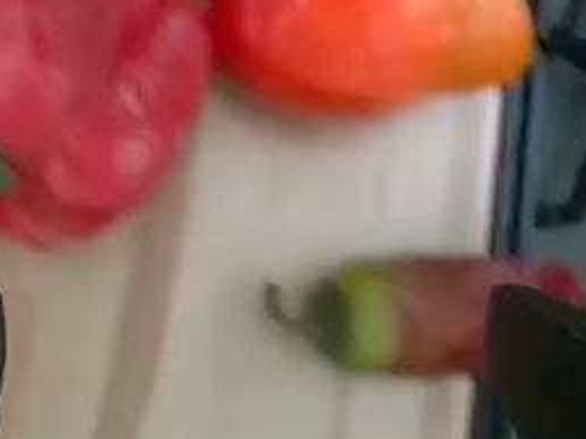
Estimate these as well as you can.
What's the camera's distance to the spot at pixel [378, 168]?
0.278 m or so.
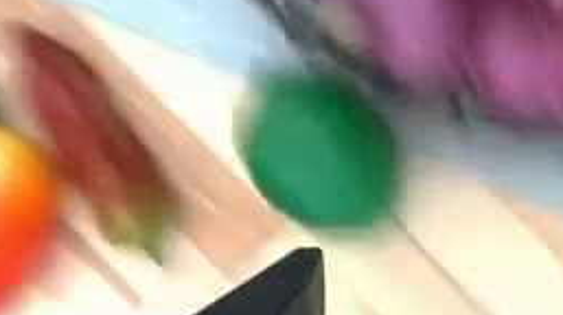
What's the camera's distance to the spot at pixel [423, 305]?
0.353 m or so.
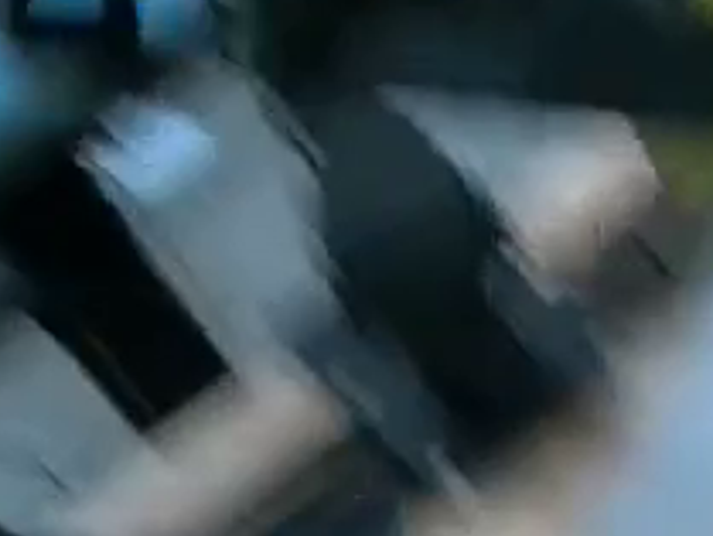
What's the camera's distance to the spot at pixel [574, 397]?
0.572 m or so.
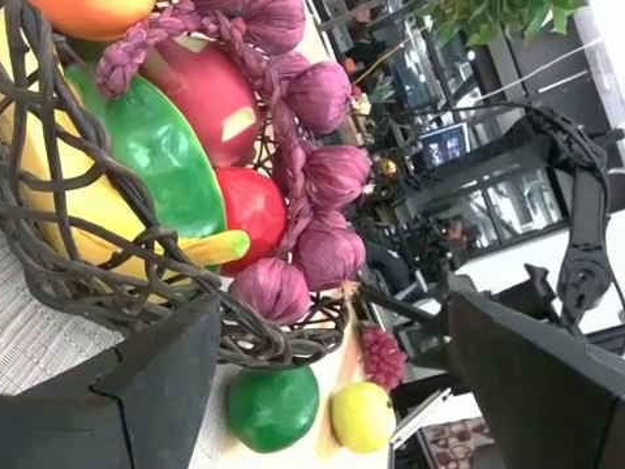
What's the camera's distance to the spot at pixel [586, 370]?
0.066 m or so.
